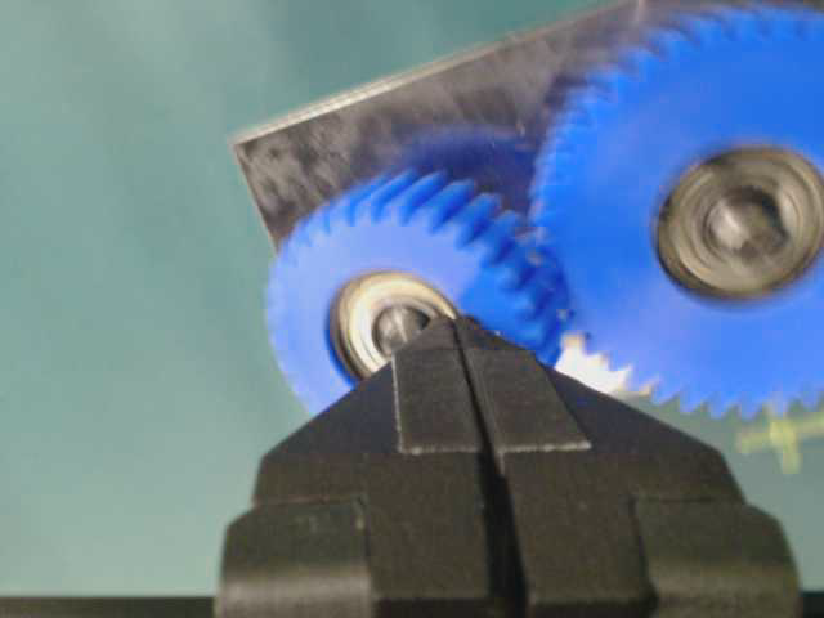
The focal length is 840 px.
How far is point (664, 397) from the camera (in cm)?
18.2
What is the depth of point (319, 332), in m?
0.180
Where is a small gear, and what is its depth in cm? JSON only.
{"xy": [413, 247], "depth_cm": 16.1}
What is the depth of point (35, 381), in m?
0.285
